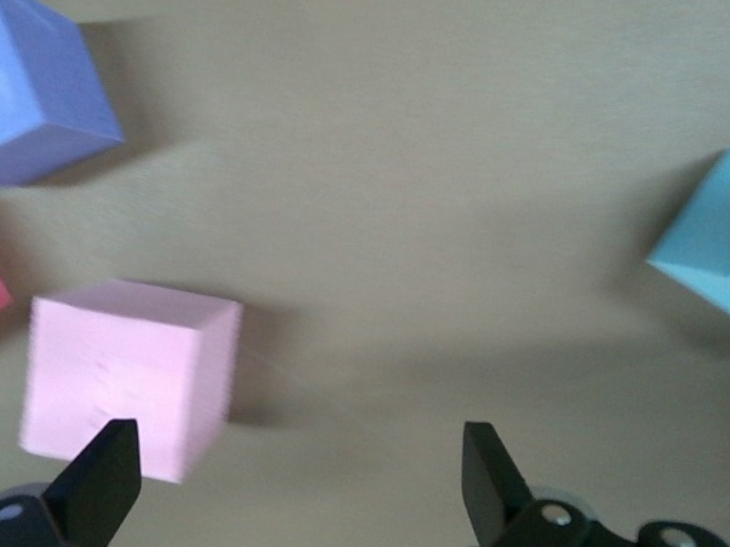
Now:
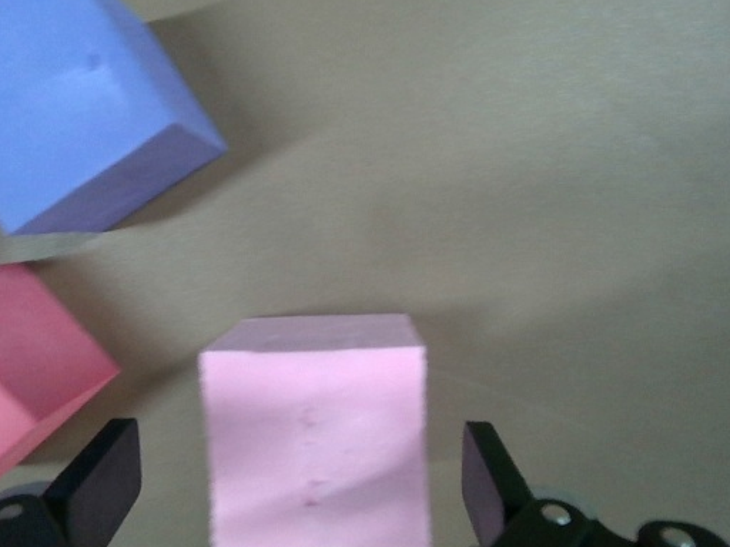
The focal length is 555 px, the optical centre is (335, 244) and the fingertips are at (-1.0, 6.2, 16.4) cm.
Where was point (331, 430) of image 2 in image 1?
[119, 376]
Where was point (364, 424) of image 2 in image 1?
[144, 377]
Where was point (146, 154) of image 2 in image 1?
[25, 141]
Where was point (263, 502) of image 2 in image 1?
[60, 417]
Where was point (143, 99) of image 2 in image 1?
[24, 100]
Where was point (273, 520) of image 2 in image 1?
[64, 431]
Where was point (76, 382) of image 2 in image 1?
out of view
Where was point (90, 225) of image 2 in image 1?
[1, 182]
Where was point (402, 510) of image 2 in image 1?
[159, 447]
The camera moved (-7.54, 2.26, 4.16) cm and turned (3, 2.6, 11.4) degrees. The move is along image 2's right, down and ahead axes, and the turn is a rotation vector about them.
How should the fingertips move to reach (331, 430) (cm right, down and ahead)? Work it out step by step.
Same point in image 1: (119, 376)
Lens distortion: small
Corrected for the turn = (119, 376) rotated by (-3, -2.6, -11.4) degrees = (120, 454)
Disparity in x = 120 - 331 = -211 px
Pixels from centre = 120 - 335 = -215 px
Depth = (focal length × move right - pixels from centre × move ahead) / disparity = (555 × (-7.54) - (-215) × 4.16) / (-211) = (-4184.7 - (-894.4)) / (-211) = -3290.3 / (-211) = 15.6 cm
Right of the camera = (x - centre x) × depth / focal length = (331 - 335) × 15.6 / 555 = -0.1 cm
Down from the camera = (y - centre y) × depth / focal length = (430 - 244) × 15.6 / 555 = 5.2 cm
Offset = (right, down, depth) - fingertips = (-0.1, 5.2, 15.6) - (-1.0, 6.2, 16.4) = (0.9, -1.0, -0.8) cm
Would closing now pinch that exact spot? yes
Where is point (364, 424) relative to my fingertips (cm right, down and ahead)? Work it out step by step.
Same point in image 1: (144, 377)
Lens distortion: small
Corrected for the turn = (144, 377) rotated by (-3, -2.6, -11.4) degrees = (146, 449)
Disparity in x = 146 - 364 = -218 px
Pixels from centre = 146 - 335 = -189 px
Depth = (focal length × move right - pixels from centre × move ahead) / disparity = (555 × (-7.54) - (-189) × 4.16) / (-218) = (-4184.7 - (-786.24)) / (-218) = -3398.46 / (-218) = 15.6 cm
Right of the camera = (x - centre x) × depth / focal length = (364 - 335) × 15.6 / 555 = 0.8 cm
Down from the camera = (y - centre y) × depth / focal length = (424 - 244) × 15.6 / 555 = 5.1 cm
Offset = (right, down, depth) - fingertips = (0.8, 5.1, 15.6) - (-1.0, 6.2, 16.4) = (1.8, -1.1, -0.8) cm
Would closing now pinch that exact spot? maybe
